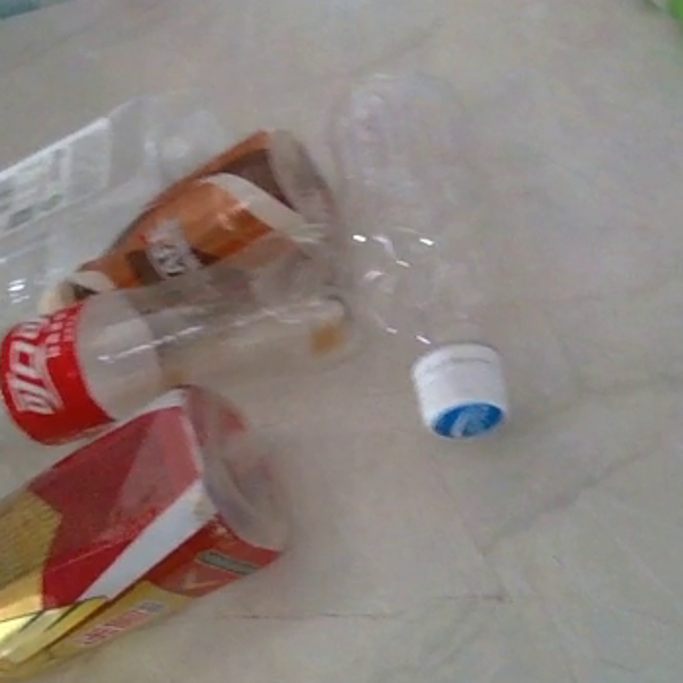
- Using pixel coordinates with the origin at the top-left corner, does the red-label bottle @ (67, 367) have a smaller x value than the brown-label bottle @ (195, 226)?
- yes
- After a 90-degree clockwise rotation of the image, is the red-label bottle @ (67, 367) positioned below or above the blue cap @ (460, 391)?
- above
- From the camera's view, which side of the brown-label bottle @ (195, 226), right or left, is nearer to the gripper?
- right
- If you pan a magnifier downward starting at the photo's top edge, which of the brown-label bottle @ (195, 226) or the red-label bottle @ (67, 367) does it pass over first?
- the brown-label bottle
